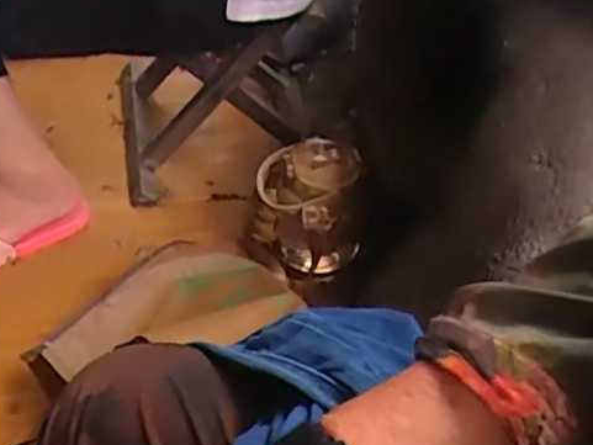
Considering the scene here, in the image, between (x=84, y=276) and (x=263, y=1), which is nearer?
(x=263, y=1)

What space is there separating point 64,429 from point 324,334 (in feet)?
0.502

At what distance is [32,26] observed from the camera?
2.710ft

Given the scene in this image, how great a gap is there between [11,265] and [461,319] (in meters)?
0.816

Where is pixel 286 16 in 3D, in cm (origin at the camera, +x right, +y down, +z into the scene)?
(-1.1, -23.3, 85.1)

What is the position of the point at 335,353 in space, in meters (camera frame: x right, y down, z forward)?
(0.021, 0.070, 0.408)

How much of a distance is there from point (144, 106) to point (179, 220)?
0.988 ft

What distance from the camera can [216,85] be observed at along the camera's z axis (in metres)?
1.035

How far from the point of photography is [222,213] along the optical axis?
3.502ft

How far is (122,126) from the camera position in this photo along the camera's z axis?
1.220m

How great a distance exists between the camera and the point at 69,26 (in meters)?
0.818

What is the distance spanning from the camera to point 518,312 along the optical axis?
30.2 cm

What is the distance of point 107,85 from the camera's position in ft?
4.203

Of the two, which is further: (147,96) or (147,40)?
(147,96)

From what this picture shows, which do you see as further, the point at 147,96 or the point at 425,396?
the point at 147,96

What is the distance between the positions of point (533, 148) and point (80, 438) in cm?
42.8

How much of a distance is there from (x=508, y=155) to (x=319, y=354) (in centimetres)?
32.3

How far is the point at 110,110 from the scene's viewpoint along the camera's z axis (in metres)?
1.247

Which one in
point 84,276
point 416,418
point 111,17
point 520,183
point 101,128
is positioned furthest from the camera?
point 101,128

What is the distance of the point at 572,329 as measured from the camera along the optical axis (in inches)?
11.64

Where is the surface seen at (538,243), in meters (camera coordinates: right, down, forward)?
(0.205, 0.018, 0.638)

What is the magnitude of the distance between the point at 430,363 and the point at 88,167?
3.010 ft

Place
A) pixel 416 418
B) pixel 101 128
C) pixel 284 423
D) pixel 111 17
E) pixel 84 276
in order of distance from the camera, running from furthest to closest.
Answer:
pixel 101 128 → pixel 84 276 → pixel 111 17 → pixel 284 423 → pixel 416 418
